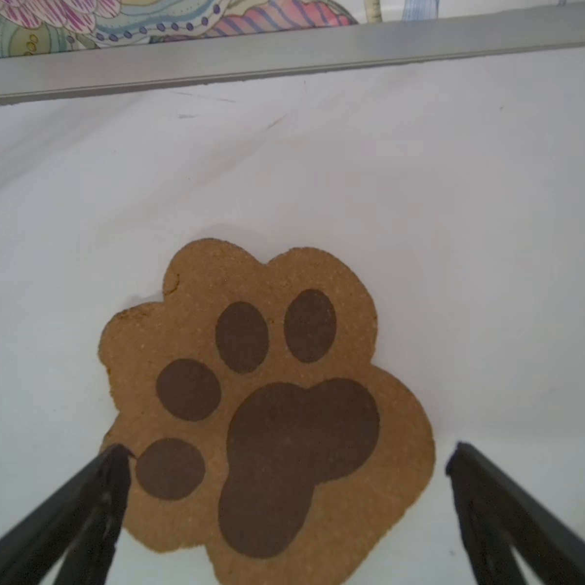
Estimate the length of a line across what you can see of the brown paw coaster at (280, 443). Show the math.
Real size ≈ 11.2 cm
Edge pixels: (118, 412), (424, 412)
Size in pixels = 424 - 118 = 306 px
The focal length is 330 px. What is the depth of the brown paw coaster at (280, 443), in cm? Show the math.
Distance from the camera = focal length · real size / size in pixels = 330 · 11.2 / 306 = 12.1 cm
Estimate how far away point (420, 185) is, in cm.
13.4
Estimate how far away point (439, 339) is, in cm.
12.4
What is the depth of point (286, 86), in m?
0.144
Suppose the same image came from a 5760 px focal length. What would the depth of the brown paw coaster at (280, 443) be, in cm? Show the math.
Distance from the camera = focal length · real size / size in pixels = 5760 · 11.2 / 306 = 210.8 cm
